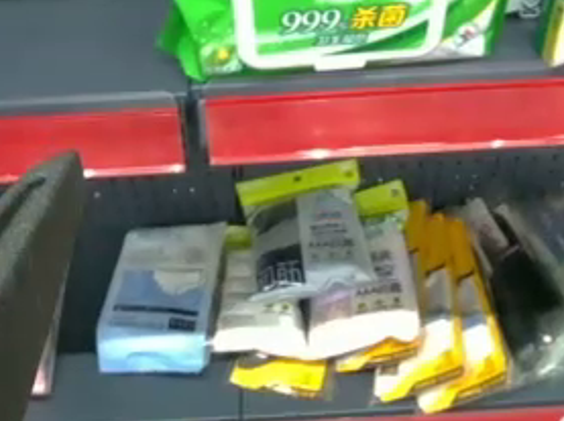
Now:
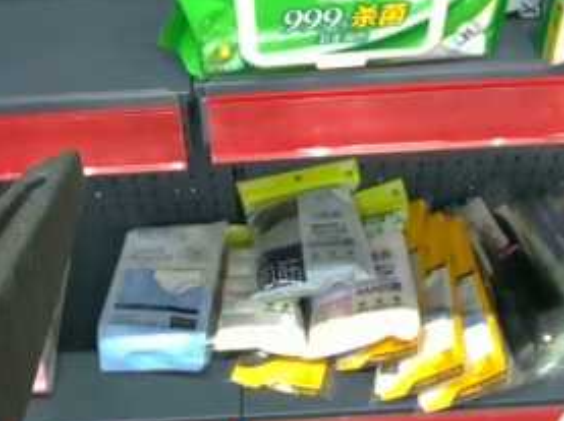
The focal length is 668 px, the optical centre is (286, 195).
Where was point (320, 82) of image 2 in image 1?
[319, 84]
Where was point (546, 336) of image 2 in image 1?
[546, 337]
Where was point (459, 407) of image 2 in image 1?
[459, 409]
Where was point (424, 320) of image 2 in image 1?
[424, 321]
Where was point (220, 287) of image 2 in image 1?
[220, 288]
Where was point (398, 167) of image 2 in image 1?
[397, 168]
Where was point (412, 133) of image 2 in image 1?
[411, 135]
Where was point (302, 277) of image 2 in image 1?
[301, 278]
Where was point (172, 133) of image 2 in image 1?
[170, 135]
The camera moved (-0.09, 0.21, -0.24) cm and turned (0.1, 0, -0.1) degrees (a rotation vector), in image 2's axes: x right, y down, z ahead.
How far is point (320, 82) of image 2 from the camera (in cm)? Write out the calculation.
In image 1: (319, 84)
Lens distortion: small
Without the rotation = (319, 84) rotated by (-0.1, 0, 0.1) degrees = (319, 85)
Parallax in y = 85 - 82 = 3 px, too small to triangulate
Depth ≈ 40.1 cm
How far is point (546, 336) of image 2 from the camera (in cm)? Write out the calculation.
In image 1: (546, 337)
Lens distortion: small
Without the rotation = (546, 337) rotated by (-0.1, 0, 0.1) degrees = (546, 339)
Parallax in y = 339 - 336 = 3 px, too small to triangulate
Depth ≈ 77.5 cm
